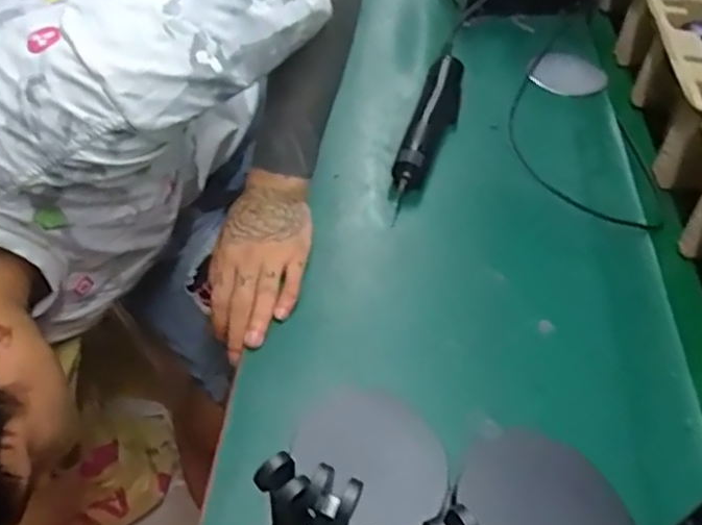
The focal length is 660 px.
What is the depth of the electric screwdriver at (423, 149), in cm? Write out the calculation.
Edge pixels: (457, 58), (394, 223)
Physical size across the view ≈ 18.5 cm
Size in pixels = √((457 − 394)² + (223 − 58)²) = 177 px
Distance from the camera = focal length × physical size / size in pixels = 660 × 18.5 / 177 = 69.0 cm
